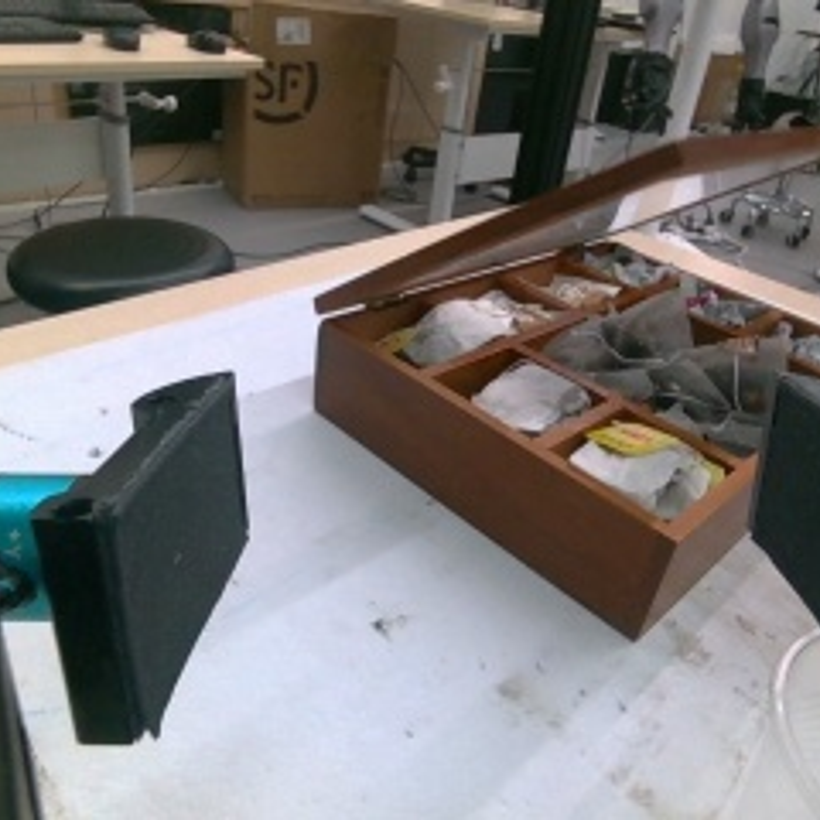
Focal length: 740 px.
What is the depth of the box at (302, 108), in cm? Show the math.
True size: about 53.2 cm
Opposite edges: (226, 100), (382, 117)
Size in the image = sqrt((382 - 226)^2 + (117 - 100)^2) = 157 px
Depth = focal length * true size / size in the image = 740 * 53.2 / 157 = 250.8 cm
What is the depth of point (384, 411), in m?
0.34
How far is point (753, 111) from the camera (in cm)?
228.7
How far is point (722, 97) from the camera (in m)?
3.25
